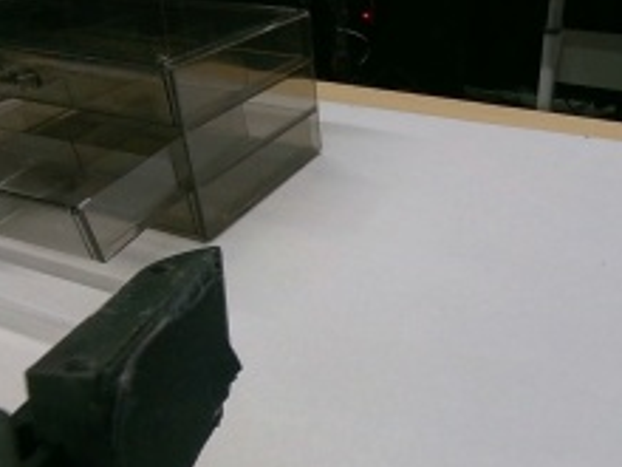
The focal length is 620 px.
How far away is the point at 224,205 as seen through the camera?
1.232ft

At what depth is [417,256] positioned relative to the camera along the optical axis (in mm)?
335

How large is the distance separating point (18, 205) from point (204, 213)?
0.091 meters

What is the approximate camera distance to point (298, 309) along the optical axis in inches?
12.12

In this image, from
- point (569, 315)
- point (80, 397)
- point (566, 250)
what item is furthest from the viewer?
point (566, 250)

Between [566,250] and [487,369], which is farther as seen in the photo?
[566,250]

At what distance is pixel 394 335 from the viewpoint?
0.284 metres

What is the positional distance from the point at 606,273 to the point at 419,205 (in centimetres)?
12.3

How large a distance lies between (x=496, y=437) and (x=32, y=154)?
312mm

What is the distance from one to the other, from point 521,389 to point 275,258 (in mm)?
156

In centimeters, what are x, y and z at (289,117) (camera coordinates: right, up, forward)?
(-1.2, 7.6, 41.2)

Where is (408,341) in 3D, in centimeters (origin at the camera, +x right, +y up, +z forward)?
(4.5, -5.0, 28.0)

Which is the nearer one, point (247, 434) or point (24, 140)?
point (247, 434)

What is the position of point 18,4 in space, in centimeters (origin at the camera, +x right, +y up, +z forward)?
(-19.8, 15.8, 46.1)

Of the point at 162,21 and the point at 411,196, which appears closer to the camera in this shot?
the point at 411,196

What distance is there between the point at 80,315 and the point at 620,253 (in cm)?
28.4

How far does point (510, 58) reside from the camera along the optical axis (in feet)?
6.366

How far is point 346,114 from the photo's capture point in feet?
1.710

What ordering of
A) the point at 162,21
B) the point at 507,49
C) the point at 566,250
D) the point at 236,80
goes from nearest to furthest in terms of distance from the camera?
the point at 566,250
the point at 236,80
the point at 162,21
the point at 507,49

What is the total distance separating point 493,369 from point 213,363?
0.195 m

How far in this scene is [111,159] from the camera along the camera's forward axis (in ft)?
1.207

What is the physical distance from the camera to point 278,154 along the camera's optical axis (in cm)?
41.0

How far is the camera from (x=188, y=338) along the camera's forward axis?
83 mm
